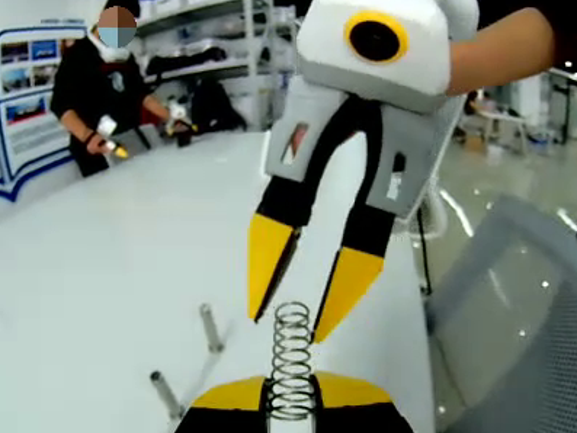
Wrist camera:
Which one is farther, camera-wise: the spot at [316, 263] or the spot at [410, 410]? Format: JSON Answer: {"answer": "spot at [316, 263]"}
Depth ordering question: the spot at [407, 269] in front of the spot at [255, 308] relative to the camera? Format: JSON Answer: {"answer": false}
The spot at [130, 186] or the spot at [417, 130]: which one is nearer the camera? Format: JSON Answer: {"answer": "spot at [417, 130]"}
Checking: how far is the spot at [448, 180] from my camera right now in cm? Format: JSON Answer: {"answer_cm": 262.0}
